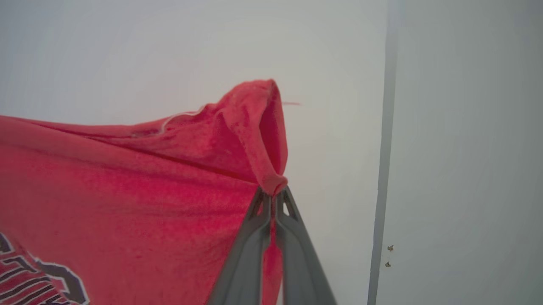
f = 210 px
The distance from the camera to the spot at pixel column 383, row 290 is 13.2 inches.
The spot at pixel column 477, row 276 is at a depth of 12.6 inches.
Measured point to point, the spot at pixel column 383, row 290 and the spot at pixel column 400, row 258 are 2.5 inches apart.
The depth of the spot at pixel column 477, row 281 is 12.6 inches.
